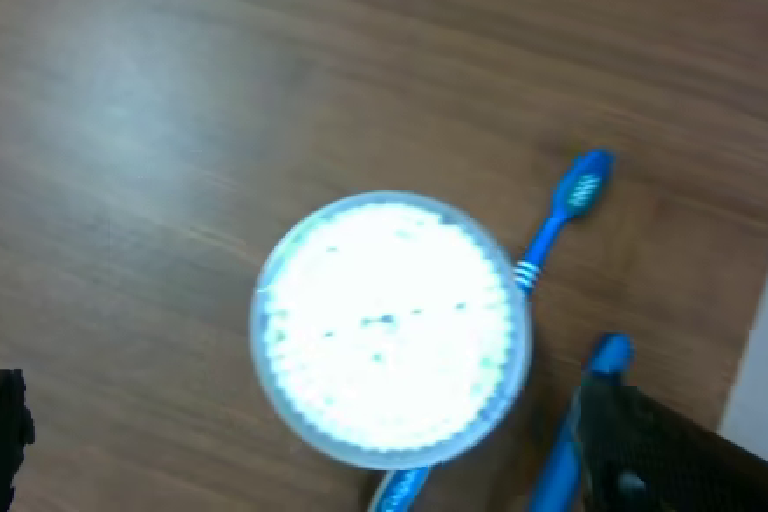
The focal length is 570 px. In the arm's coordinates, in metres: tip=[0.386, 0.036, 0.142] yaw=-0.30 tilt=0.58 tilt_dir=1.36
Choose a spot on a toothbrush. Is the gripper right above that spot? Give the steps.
Toothbrush: pixel (583, 182)
Going straight down, the gripper lands at: (313, 344)
Error right in the image ~ 0.109 m
Error up in the image ~ 0.059 m
Image right, in the arm's axes = (cos(yaw), sin(yaw)) = (cos(-0.30), sin(-0.30)) = (0.955, -0.296)
Image up, in the arm's axes = (-sin(yaw), cos(yaw)) = (0.296, 0.955)
Move = error right * image right + error up * image up = 0.109 * (0.955, -0.296) + 0.059 * (0.296, 0.955) = (0.122, 0.024) m
Target = tip + move = (0.386, 0.036) + (0.122, 0.024) = (0.508, 0.060) m
Distance to move = sqrt(0.122**2 + 0.024**2) = 0.124 m
Lined up (within 0.02 m)? 0.124 >= 0.02, so no
